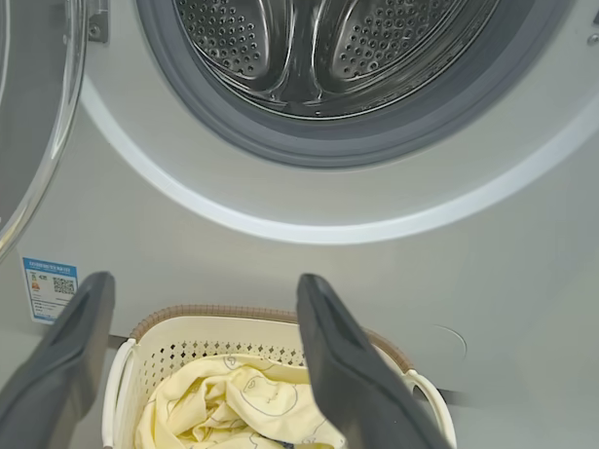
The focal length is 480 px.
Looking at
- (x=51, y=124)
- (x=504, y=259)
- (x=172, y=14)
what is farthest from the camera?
(x=504, y=259)

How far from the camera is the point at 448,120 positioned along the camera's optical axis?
42.4cm

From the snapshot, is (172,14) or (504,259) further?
(504,259)

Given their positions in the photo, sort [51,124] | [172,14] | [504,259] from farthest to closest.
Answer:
[504,259] → [172,14] → [51,124]

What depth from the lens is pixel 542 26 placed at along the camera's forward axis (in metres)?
0.381

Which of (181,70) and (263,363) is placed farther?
(263,363)

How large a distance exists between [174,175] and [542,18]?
313 mm

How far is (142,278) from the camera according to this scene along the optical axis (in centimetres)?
49.8

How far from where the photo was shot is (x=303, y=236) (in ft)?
1.569

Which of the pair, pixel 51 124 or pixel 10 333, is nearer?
pixel 51 124

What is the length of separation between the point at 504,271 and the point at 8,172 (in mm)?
443

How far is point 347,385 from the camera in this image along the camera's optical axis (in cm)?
7.9

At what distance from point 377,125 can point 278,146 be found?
87 millimetres

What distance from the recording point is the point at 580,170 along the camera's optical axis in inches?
17.18

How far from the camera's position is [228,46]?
68.0cm

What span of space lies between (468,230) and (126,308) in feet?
1.188

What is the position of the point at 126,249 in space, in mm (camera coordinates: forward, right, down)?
(475, -178, 27)

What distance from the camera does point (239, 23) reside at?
2.221 ft

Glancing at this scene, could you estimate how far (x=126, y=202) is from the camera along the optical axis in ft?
1.436

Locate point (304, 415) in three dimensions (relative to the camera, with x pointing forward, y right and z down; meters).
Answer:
(0.460, 0.003, 0.179)

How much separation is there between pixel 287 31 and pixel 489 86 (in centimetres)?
35.4

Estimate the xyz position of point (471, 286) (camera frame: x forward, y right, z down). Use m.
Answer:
(0.514, 0.165, 0.062)

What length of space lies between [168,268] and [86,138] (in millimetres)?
163
